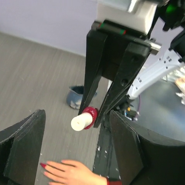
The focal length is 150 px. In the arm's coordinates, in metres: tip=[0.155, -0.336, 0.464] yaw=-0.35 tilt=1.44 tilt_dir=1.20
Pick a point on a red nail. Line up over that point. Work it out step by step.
Red nail: at (42, 165)
Going straight down, the gripper lands at: (63, 165)
Error right in the picture ≈ -0.068 m
Error up in the picture ≈ 0.003 m
Picture right, in the arm's axes = (cos(yaw), sin(yaw)) = (cos(-0.35), sin(-0.35)) = (0.939, -0.343)
Picture up, in the arm's axes = (-sin(yaw), cos(yaw)) = (0.343, 0.939)
Move = error right × picture right + error up × picture up = -0.068 × (0.939, -0.343) + 0.003 × (0.343, 0.939) = (-0.063, 0.026) m
Target = tip + move = (0.155, -0.336) + (-0.063, 0.026) = (0.092, -0.310) m
Distance to move = √((-0.063)² + 0.026²) = 0.068 m
Already lined up (within 0.02 m)? 0.068 ≥ 0.02, so no
